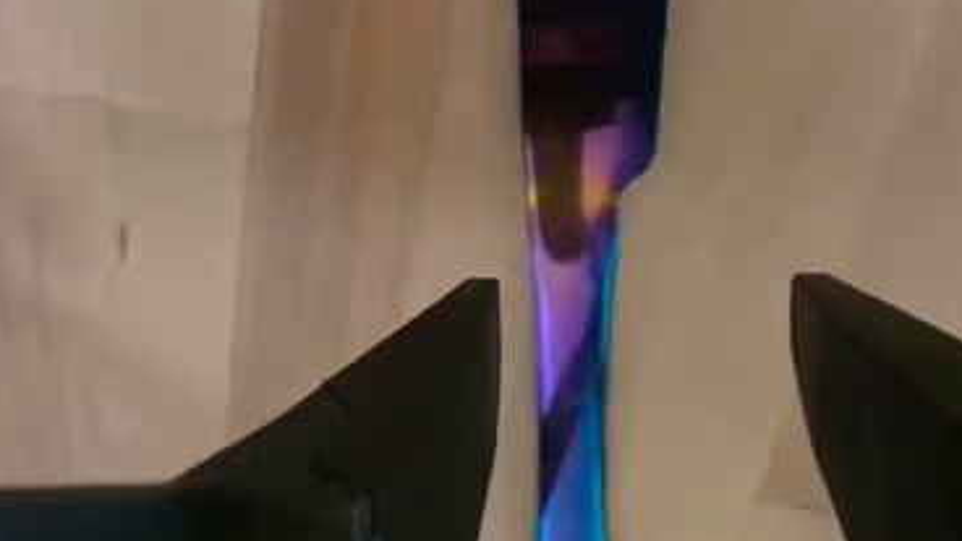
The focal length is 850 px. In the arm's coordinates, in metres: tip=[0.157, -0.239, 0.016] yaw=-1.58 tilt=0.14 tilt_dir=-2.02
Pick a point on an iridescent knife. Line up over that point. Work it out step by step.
Iridescent knife: at (586, 87)
Going straight down, the gripper lands at: (620, 256)
Offset right in the image: about -0.005 m
Offset up in the image: about 0.027 m
Image right, in the arm's axes = (cos(yaw), sin(yaw)) = (cos(-1.58), sin(-1.58)) = (-0.009, -1.000)
Image up, in the arm's axes = (-sin(yaw), cos(yaw)) = (1.000, -0.009)
Move = offset right * image right + offset up * image up = -0.005 * (-0.009, -1.000) + 0.027 * (1.000, -0.009) = (0.027, 0.005) m
New position = tip + move = (0.157, -0.239) + (0.027, 0.005) = (0.184, -0.234) m
Distance to move = sqrt(0.027^2 + 0.005^2) = 0.027 m
Lined up before moving (within 0.02 m)? 0.027 >= 0.02, so no
